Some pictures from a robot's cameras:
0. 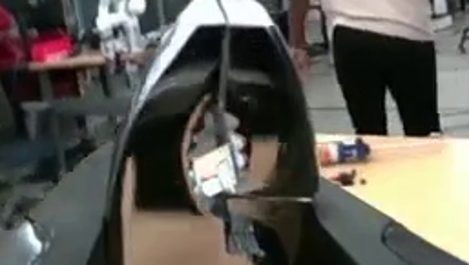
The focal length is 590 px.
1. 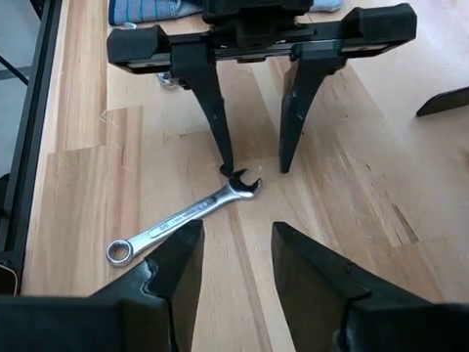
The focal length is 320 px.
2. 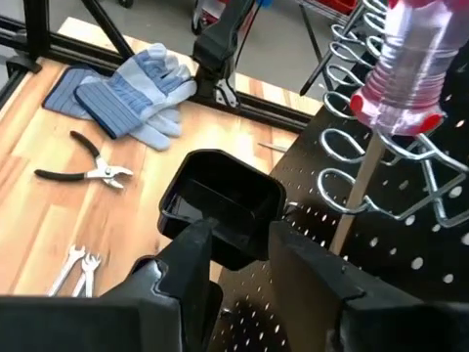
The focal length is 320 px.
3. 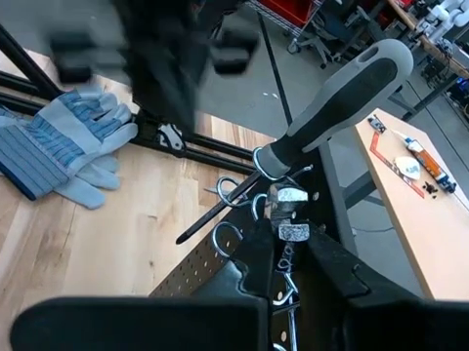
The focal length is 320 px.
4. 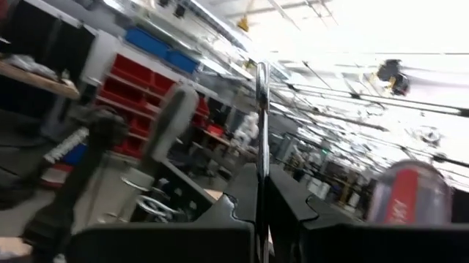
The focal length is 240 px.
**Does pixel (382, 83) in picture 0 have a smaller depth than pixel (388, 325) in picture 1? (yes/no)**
No.

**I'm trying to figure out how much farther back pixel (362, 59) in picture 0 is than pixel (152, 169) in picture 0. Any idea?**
Around 216.3 cm.

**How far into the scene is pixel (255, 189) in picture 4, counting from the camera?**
Around 7.7 cm.

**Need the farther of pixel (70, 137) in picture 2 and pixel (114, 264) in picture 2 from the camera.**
Pixel (70, 137) in picture 2.

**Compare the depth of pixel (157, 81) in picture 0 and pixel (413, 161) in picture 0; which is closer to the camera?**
Pixel (157, 81) in picture 0.

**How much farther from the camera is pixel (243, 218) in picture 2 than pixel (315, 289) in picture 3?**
29.7 cm.

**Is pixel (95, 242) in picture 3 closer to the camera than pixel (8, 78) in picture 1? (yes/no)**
Yes.

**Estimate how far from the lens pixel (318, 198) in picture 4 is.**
Around 7.1 cm.

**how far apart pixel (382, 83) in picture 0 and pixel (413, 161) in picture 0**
Around 79.1 cm.

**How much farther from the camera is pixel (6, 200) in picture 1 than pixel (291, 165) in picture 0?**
12.4 cm.

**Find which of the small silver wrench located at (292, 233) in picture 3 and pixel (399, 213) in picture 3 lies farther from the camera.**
Pixel (399, 213) in picture 3.

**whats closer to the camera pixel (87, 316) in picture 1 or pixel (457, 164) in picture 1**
Pixel (87, 316) in picture 1.

